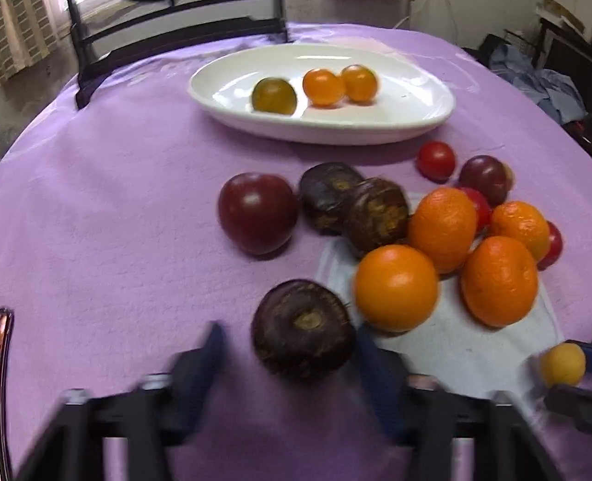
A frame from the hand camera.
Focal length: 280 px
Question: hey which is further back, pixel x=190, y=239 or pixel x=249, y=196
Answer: The farther one is pixel x=190, y=239.

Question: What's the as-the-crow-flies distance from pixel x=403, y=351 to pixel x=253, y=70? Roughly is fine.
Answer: Around 0.32 meters, point to point.

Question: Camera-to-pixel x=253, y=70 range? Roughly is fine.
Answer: Depth: 0.29 meters.

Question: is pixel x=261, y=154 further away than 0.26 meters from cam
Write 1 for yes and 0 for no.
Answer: 0

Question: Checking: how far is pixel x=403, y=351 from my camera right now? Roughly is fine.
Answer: The depth is 0.12 meters.

